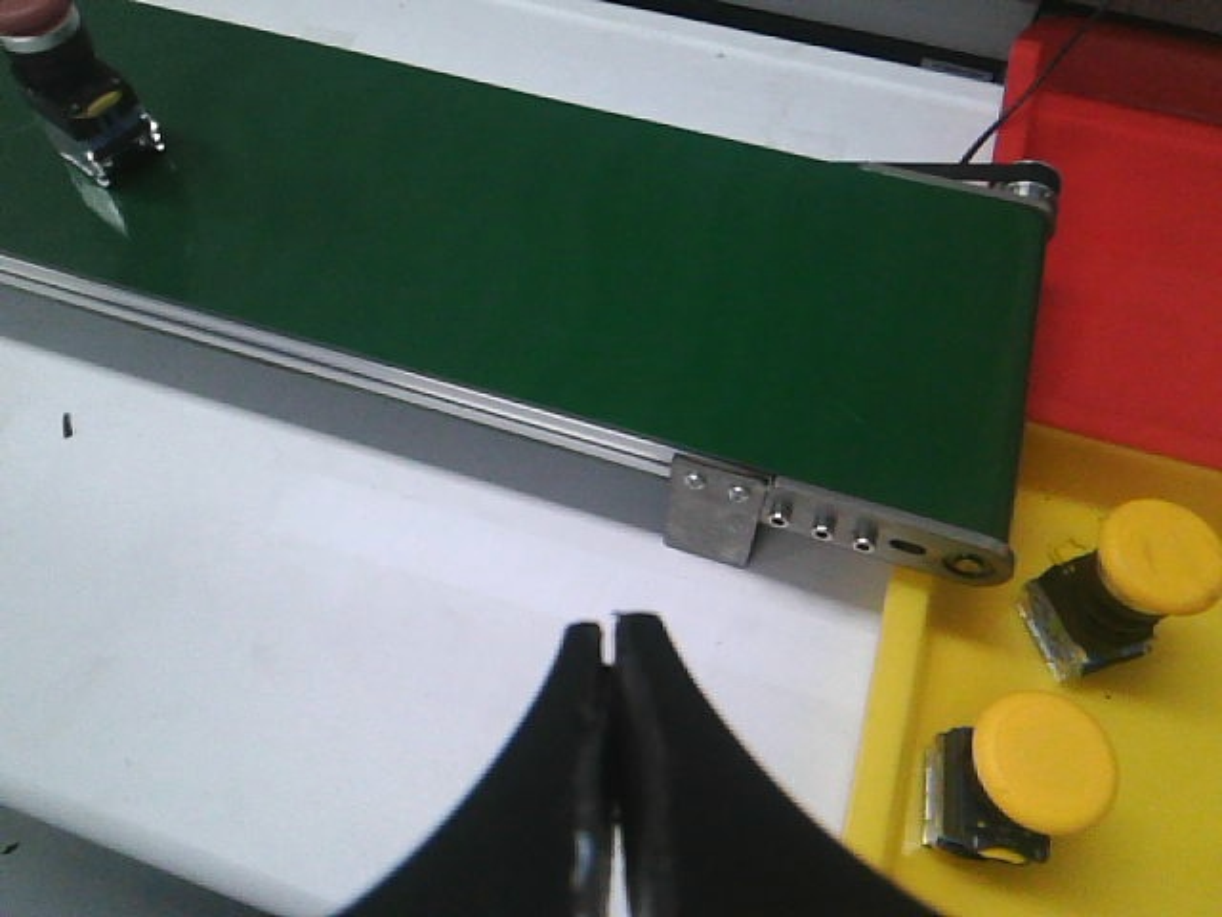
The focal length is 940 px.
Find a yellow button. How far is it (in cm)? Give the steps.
Location: (1041, 753)
Edge pixels: (999, 807), (1090, 716)
Apparent size = sqrt((1090 - 999)**2 + (807 - 716)**2) = 129 px
Physical size ~ 3.6 cm
Distance = focal length * physical size / apparent size = 940 * 3.6 / 129 = 26.2 cm
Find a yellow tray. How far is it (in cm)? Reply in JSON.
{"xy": [957, 648], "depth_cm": 35.1}
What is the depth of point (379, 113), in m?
0.400
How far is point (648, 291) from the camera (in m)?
0.350
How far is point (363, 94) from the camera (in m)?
0.405
